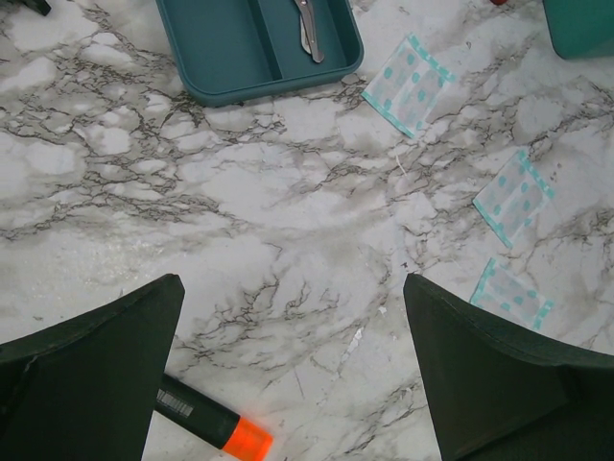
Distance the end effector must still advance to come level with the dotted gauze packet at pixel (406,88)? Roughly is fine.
About 10 inches
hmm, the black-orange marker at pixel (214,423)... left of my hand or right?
Left
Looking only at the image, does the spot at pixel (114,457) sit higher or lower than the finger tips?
Lower
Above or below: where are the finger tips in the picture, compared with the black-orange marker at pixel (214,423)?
Above
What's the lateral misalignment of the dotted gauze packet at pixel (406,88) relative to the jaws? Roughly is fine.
4 inches to the right
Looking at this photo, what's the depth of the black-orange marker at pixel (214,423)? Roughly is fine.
About 11 inches
